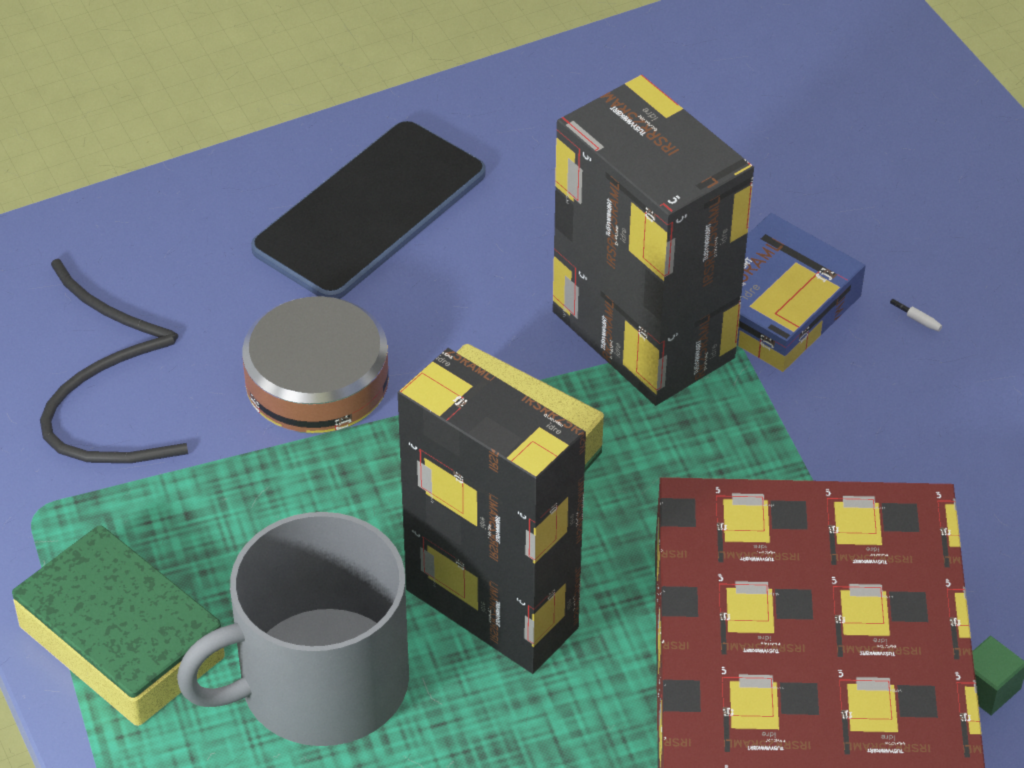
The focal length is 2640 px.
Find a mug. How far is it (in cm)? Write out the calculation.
Pixel: (313, 605)
Opposite edges: (272, 731), (354, 518)
Size in the image = sqrt((354 - 272)**2 + (731 - 518)**2) = 228 px
Actual size ~ 12.2 cm
Depth = focal length * actual size / size in the image = 2640 * 12.2 / 228 = 141.3 cm
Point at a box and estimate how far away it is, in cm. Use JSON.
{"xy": [792, 290], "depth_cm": 158.7}
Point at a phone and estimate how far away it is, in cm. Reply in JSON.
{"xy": [368, 210], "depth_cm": 166.0}
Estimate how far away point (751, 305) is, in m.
1.578
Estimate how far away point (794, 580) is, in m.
1.399
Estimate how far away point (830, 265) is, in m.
1.601
